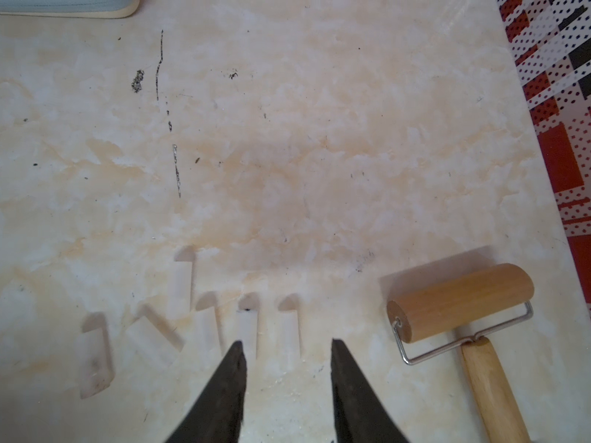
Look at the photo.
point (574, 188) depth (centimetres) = 27.7
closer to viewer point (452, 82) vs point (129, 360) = point (129, 360)
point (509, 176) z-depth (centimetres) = 24.3
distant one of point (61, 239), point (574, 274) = point (574, 274)
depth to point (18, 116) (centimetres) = 18.4
